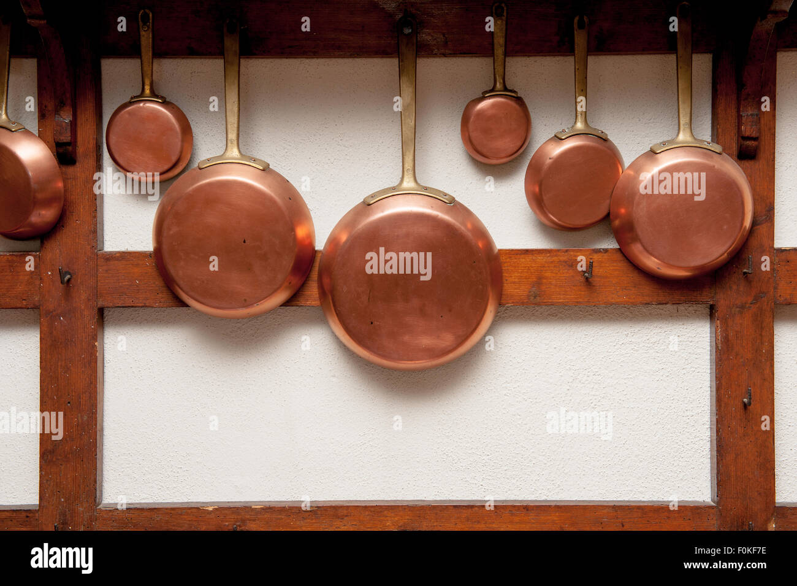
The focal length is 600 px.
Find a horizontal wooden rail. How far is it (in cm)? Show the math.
Pixel: (413, 516)
Endpoints: (97, 516), (714, 516)
Apparent size = 714 − 97 = 617 px
True size ≈ 92.2 cm
Distance = focal length × true size / apparent size = 600 × 92.2 / 617 = 89.7 cm
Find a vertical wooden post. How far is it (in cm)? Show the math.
Pixel: (73, 309)
Endpoints: (69, 529), (81, 18)
Apparent size = √((81 − 69)² + (529 − 18)²) = 511 px
True size ≈ 76.1 cm
Distance = focal length × true size / apparent size = 600 × 76.1 / 511 = 89.4 cm
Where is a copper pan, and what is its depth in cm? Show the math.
Pixel: (409, 263)
Endpoints: (406, 15), (411, 368)
Apparent size = √((411 − 406)² + (368 − 15)²) = 353 px
True size ≈ 51.4 cm
Distance = focal length × true size / apparent size = 600 × 51.4 / 353 = 87.4 cm
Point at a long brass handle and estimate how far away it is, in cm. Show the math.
Pixel: (407, 119)
Endpoints: (407, 13), (407, 192)
Apparent size = 192 − 13 = 179 px
True size ≈ 26.0 cm
Distance = focal length × true size / apparent size = 600 × 26.0 / 179 = 87.2 cm
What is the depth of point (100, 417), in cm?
91.6
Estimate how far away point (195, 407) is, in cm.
92.6
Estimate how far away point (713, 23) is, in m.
0.885
